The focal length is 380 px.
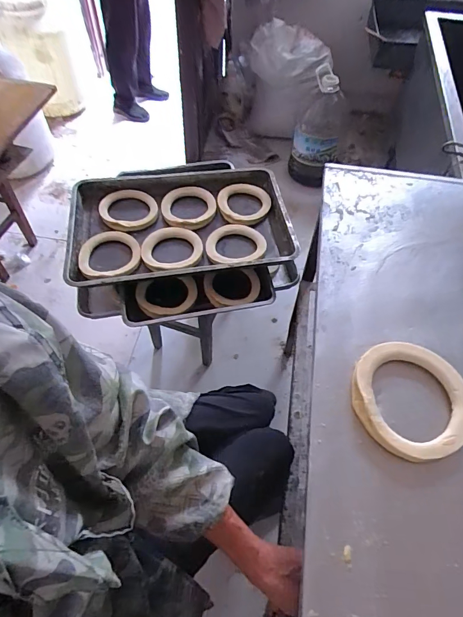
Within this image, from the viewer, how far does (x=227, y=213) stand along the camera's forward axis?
111.1cm

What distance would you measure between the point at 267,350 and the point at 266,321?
127 mm

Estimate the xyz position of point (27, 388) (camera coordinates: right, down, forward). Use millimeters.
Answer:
(-136, 53, 251)

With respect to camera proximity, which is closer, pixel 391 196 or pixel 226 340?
pixel 391 196

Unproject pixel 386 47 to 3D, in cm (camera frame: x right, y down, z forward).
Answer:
(92.8, -155.9, 225.5)

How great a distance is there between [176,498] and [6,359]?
307mm

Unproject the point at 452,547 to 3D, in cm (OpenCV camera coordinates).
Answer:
(25.1, 27.1, 43.0)

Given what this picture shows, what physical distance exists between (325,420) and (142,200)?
2.941 ft

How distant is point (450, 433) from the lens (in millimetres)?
489

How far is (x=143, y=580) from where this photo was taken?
51.0 cm

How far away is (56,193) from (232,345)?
1.532 m

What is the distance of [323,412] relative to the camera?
519mm

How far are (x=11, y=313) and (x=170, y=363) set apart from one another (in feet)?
3.973

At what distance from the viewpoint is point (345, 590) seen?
0.405 meters

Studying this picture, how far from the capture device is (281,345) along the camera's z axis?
4.962 feet

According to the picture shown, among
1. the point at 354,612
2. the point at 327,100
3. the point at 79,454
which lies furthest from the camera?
the point at 327,100

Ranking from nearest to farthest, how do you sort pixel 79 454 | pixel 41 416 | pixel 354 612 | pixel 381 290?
pixel 41 416, pixel 79 454, pixel 354 612, pixel 381 290

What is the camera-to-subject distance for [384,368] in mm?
546

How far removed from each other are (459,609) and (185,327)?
3.252 feet

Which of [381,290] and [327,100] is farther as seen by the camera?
[327,100]

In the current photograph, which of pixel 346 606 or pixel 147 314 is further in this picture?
pixel 147 314

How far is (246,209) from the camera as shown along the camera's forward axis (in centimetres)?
115.1

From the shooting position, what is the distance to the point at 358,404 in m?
0.515
